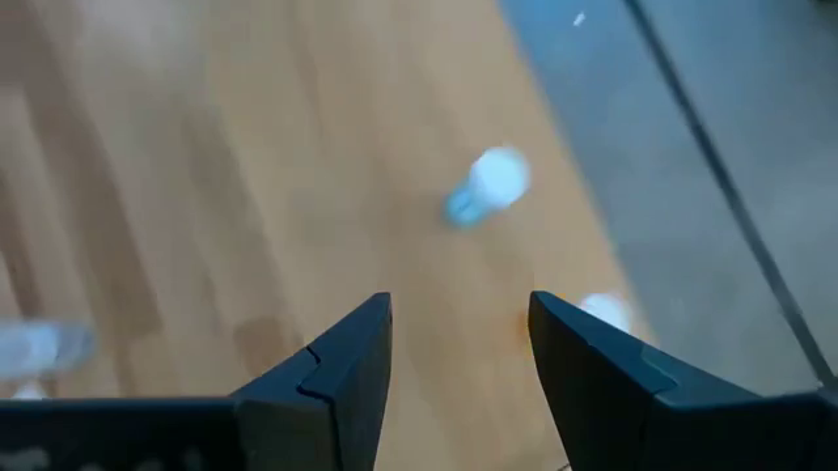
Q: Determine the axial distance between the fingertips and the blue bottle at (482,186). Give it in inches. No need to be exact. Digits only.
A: 4
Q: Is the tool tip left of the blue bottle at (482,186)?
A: yes
